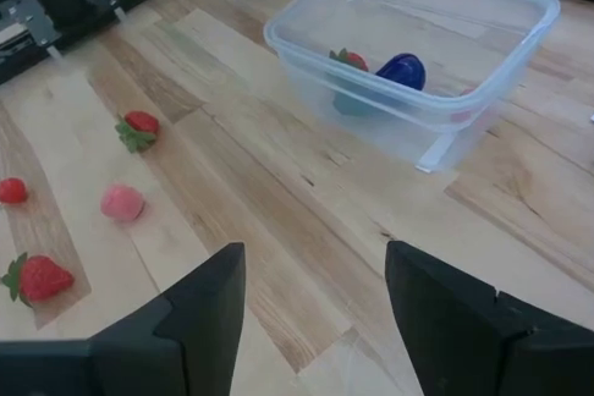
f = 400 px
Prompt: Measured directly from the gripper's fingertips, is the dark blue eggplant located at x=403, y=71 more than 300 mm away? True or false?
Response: false

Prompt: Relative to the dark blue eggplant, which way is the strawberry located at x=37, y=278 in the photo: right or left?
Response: left

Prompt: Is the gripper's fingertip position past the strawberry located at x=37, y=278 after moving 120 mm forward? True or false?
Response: false

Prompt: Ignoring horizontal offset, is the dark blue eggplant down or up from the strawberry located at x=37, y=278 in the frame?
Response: up

